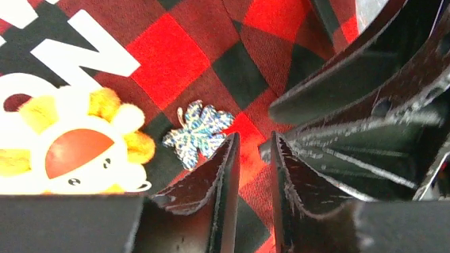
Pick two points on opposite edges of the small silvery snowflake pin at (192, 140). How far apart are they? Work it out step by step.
True size ~ 3.6 cm
Opposite edges: (182, 162), (210, 106)
Size in the image = sqrt((210 - 182)**2 + (162 - 106)**2) = 63 px
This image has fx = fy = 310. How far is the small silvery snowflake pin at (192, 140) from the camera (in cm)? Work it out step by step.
Depth = focal length * true size / size in the image = 310 * 3.6 / 63 = 17.7 cm
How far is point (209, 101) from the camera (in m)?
0.184
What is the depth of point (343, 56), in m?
0.159
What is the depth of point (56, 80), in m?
0.149
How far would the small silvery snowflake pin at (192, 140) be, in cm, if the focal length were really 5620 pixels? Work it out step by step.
Depth = focal length * true size / size in the image = 5620 * 3.6 / 63 = 321.1 cm
